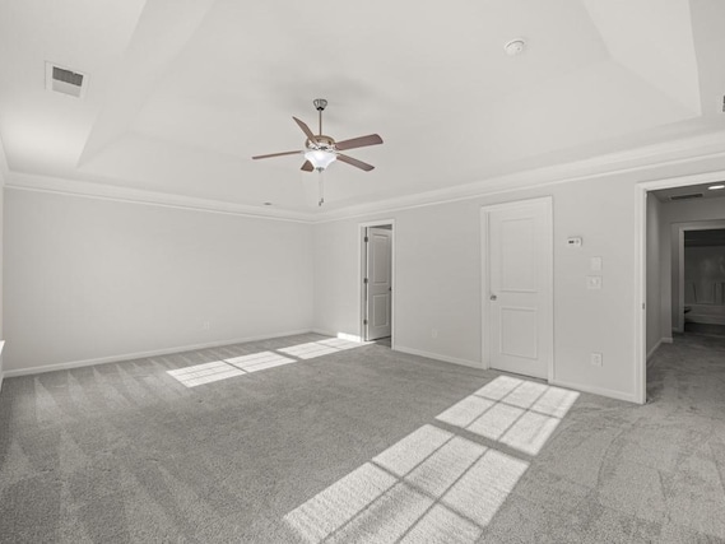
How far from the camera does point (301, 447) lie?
8.58 feet

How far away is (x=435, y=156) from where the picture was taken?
4.22m

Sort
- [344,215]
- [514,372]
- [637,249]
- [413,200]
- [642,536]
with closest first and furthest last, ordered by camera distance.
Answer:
[642,536]
[637,249]
[514,372]
[413,200]
[344,215]

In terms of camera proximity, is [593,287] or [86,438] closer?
[86,438]

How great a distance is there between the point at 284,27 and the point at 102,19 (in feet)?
3.37

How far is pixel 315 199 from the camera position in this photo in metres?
6.14

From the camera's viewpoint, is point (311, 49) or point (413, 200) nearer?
point (311, 49)

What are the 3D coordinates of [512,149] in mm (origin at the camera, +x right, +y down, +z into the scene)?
(1534, -1255, 3721)

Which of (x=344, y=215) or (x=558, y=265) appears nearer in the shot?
(x=558, y=265)

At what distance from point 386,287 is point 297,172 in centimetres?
275

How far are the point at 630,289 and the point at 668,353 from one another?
9.88 feet

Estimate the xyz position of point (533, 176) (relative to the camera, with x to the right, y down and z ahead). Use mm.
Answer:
(1990, -1119, 4257)

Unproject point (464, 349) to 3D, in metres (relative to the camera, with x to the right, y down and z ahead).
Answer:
(1.38, 1.06, 4.94)

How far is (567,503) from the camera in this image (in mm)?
2043

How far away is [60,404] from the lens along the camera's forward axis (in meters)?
3.31

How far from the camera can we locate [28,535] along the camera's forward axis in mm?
1691

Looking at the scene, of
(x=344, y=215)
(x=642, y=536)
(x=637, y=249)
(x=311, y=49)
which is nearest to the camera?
(x=642, y=536)

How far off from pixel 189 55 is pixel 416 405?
3480 mm

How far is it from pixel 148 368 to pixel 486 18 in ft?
16.7

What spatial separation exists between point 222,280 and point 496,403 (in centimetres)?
455

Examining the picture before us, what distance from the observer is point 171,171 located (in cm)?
456

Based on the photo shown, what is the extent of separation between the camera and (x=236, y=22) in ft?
7.22

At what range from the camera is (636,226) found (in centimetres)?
361
